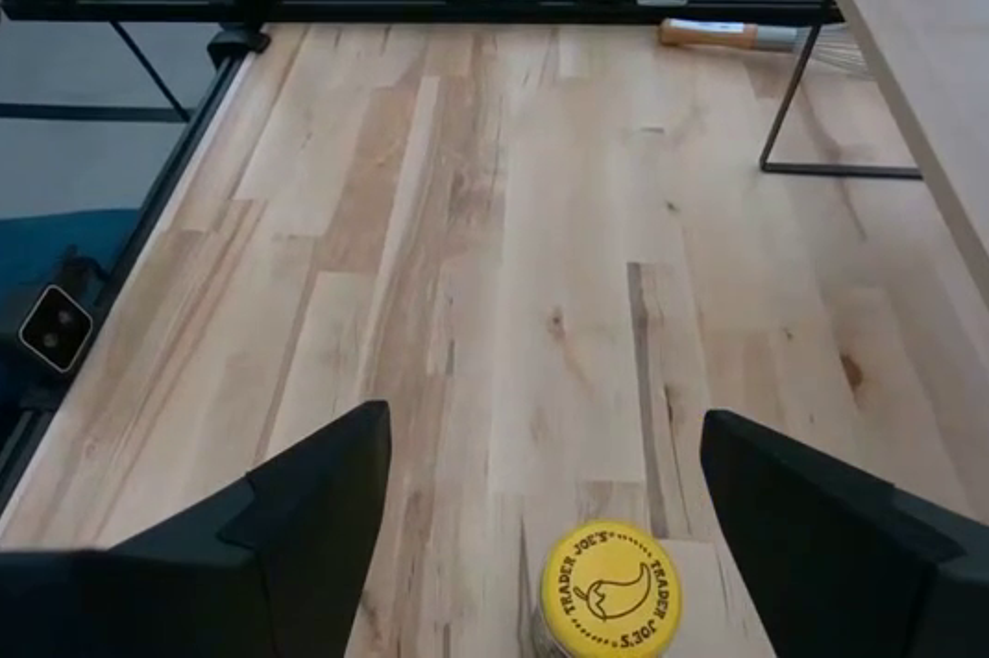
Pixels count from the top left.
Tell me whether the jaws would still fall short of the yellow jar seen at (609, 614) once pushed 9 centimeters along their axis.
no
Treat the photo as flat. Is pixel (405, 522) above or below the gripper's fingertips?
below
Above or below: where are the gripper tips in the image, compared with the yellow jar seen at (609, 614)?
above
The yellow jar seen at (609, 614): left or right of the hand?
right
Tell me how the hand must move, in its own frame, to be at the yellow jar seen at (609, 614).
right by 2.8 centimeters / down by 10.4 centimeters / forward by 5.8 centimeters
